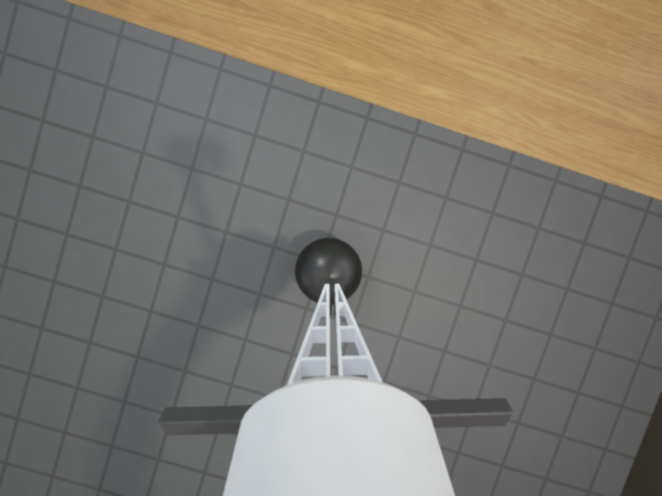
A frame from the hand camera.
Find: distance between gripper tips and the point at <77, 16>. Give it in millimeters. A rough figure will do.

around 397 mm

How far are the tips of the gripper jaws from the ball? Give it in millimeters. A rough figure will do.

around 67 mm

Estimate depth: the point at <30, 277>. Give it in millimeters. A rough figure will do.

around 298 mm

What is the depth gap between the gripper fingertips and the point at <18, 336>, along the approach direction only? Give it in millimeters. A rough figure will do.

around 80 mm

